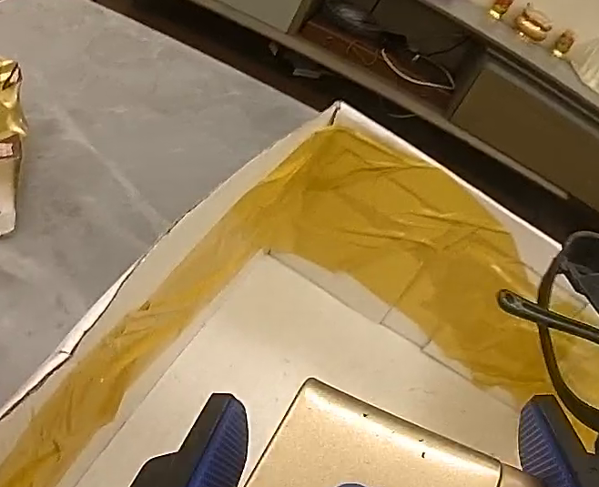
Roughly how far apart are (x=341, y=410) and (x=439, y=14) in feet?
4.646

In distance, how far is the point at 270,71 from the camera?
5.391 ft

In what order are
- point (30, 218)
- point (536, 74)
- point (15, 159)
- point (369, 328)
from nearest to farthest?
point (15, 159), point (30, 218), point (369, 328), point (536, 74)

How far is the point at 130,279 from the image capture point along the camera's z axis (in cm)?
17.0

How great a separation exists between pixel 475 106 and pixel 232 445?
145.5 cm

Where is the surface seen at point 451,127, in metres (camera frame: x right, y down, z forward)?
(0.408, -0.319, 1.468)

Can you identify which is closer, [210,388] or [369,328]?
[210,388]

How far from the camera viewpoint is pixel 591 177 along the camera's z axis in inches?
56.20

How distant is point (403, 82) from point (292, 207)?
1.254 m

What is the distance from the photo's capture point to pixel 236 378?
301 mm

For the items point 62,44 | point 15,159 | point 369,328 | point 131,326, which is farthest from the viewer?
point 62,44

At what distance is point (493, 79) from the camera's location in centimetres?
135.6

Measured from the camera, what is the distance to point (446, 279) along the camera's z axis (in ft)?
1.096

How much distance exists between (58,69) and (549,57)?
4.820 feet

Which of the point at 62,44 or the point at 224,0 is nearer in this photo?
the point at 62,44

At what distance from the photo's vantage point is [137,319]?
0.651 feet

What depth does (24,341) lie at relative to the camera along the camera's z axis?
0.265 m

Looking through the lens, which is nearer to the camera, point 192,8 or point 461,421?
point 461,421

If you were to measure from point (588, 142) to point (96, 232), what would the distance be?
4.601 feet

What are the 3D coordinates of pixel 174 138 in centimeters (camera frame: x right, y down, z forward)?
(-10.3, -8.4, 44.3)

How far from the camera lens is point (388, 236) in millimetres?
336

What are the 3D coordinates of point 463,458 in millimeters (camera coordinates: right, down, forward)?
(30, 40, 96)

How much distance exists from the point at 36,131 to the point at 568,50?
165.9cm
